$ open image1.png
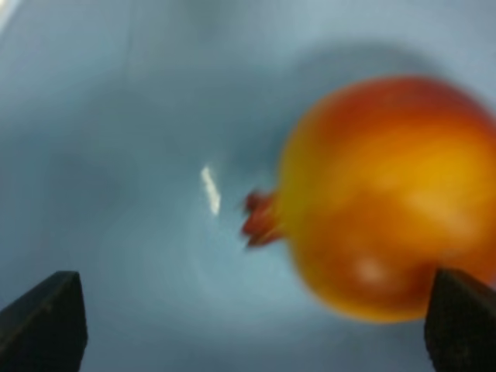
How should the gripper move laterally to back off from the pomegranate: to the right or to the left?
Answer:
left
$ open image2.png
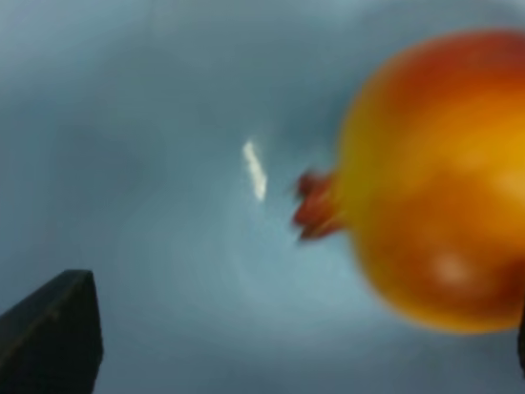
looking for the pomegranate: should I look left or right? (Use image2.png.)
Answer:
right
